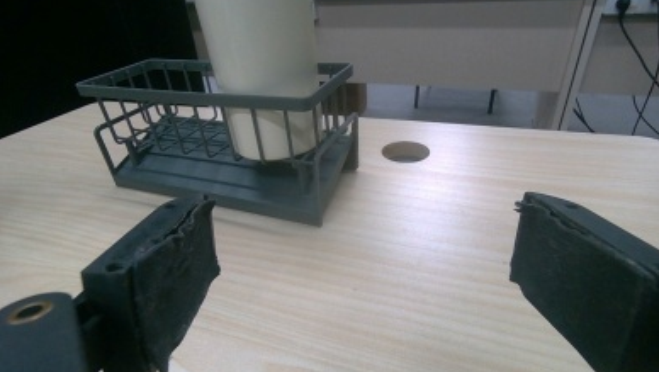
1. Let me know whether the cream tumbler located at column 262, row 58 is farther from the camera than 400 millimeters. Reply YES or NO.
NO
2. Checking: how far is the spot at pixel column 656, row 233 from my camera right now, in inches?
I'd estimate 10.3 inches.
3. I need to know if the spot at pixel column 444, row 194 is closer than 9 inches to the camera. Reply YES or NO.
NO
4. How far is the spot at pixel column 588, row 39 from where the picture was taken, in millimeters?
About 1279 millimeters from the camera.
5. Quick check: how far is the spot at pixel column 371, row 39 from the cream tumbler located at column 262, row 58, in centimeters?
Looks like 141.1 centimeters.
